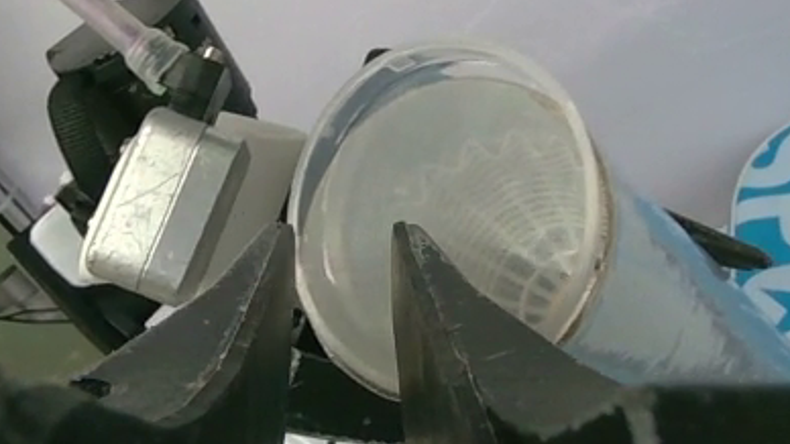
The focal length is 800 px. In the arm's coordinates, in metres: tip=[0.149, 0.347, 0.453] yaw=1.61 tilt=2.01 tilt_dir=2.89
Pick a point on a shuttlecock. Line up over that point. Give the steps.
Shuttlecock: pixel (481, 192)
Where the gripper would land: (370, 280)
Offset right in the image ≈ 0.026 m
Offset up in the image ≈ 0.008 m
Image right, in the arm's axes = (cos(yaw), sin(yaw)) = (cos(1.61), sin(1.61)) = (-0.039, 0.999)
Image up, in the arm's axes = (-sin(yaw), cos(yaw)) = (-0.999, -0.039)
Move = offset right * image right + offset up * image up = 0.026 * (-0.039, 0.999) + 0.008 * (-0.999, -0.039) = (-0.009, 0.026) m
New position = tip + move = (0.149, 0.347) + (-0.009, 0.026) = (0.140, 0.373) m
Length of the move = sqrt((-0.009)^2 + 0.026^2) = 0.028 m
Lined up to begin with (within 0.02 m)? 0.028 >= 0.02, so no
